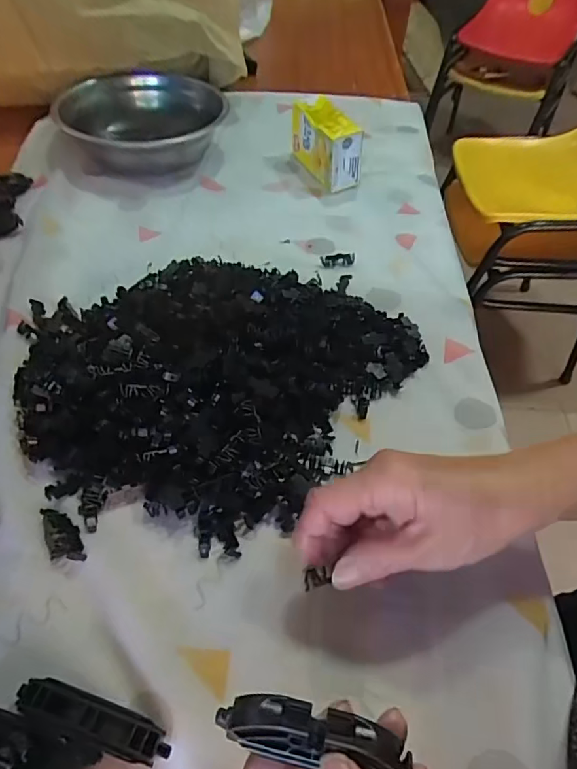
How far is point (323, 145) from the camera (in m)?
0.589
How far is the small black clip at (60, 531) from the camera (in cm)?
31.7
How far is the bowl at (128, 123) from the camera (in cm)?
63.4
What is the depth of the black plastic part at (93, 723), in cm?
25.2
